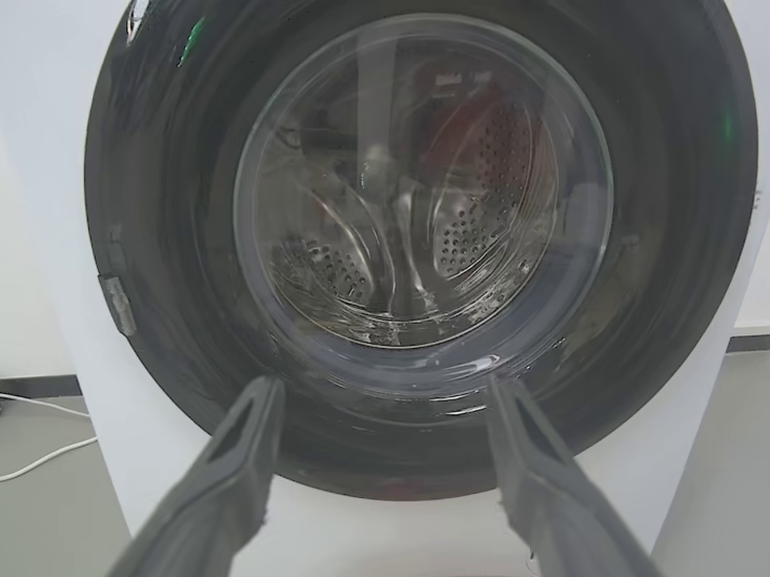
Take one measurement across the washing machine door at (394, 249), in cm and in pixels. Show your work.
True size ≈ 48.8 cm
Edges: (93, 249), (740, 249)
Size in pixels = 740 - 93 = 647 px
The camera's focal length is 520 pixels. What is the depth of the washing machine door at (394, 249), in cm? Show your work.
Depth = focal length · true size / size in pixels = 520 · 48.8 / 647 = 39.2 cm
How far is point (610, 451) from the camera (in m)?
0.546
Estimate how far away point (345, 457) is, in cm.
48.1
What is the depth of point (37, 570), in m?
0.713
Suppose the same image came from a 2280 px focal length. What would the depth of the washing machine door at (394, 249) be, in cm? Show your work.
Depth = focal length · true size / size in pixels = 2280 · 48.8 / 647 = 172.0 cm
